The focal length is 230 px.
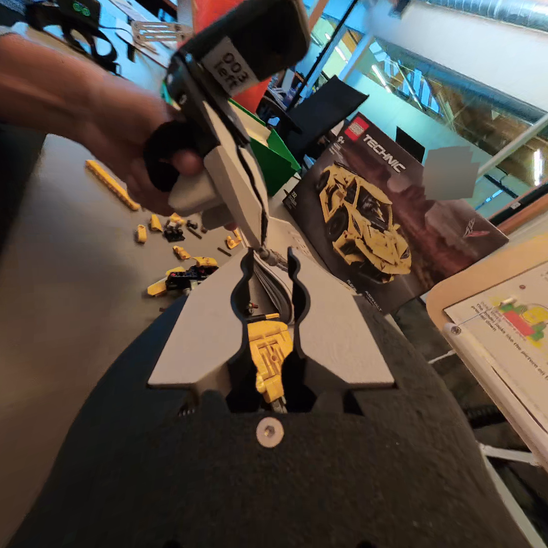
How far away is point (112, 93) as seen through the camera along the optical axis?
6.50 inches

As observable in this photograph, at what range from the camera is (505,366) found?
12.10 inches

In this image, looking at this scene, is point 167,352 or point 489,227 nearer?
point 167,352

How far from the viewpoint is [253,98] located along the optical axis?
927 mm

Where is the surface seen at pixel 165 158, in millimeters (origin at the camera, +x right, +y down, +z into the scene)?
(-71, -76, 151)

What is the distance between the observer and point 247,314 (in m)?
0.263

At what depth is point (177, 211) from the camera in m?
0.159

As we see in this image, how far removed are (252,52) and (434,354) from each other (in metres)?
3.106

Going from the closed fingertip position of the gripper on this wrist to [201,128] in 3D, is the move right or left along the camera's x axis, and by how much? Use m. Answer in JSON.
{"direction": "left", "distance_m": 0.043}

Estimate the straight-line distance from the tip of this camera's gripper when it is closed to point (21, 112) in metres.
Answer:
0.224

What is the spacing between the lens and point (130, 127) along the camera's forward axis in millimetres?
175

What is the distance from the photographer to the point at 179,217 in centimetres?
33.1

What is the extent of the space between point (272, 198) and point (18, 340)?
54.0cm

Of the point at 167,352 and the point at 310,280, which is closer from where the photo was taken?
the point at 167,352

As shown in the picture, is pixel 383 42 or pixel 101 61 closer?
pixel 101 61

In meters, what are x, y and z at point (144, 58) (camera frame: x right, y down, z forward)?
(-0.388, -0.647, 0.692)

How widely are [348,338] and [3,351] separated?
215 millimetres

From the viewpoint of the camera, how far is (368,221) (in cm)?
48.1

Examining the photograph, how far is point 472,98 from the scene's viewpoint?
3476 millimetres

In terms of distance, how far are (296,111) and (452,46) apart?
13.560 feet

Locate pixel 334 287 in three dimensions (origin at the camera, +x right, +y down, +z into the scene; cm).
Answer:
(2.6, 0.6, 9.9)

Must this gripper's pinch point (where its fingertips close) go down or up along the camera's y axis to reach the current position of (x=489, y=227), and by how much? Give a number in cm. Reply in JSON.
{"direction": "up", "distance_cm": 5.9}

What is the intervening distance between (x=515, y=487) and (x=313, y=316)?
286.7 cm

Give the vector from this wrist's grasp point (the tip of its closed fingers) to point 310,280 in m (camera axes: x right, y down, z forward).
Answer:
(0.017, 0.018, -0.049)

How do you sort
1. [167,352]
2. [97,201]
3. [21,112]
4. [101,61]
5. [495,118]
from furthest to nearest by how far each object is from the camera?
1. [495,118]
2. [101,61]
3. [97,201]
4. [21,112]
5. [167,352]

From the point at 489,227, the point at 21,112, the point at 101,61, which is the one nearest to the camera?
the point at 21,112

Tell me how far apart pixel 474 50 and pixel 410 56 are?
1178 mm
